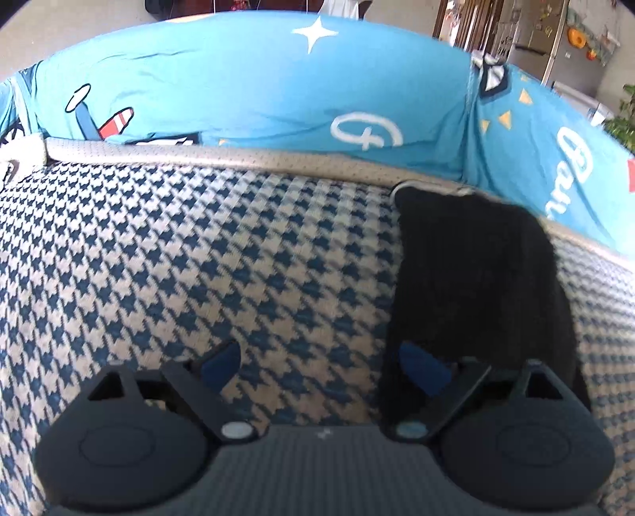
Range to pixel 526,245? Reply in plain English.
Pixel 526,245 sits 0.221 m from the camera.
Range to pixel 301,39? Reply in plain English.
Pixel 301,39 sits 0.243 m from the camera.
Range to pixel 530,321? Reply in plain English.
Pixel 530,321 sits 0.184 m from the camera.
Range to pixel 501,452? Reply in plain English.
Pixel 501,452 sits 0.047 m from the camera.
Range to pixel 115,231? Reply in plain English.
Pixel 115,231 sits 0.208 m from the camera.
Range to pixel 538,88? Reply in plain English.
Pixel 538,88 sits 0.242 m from the camera.
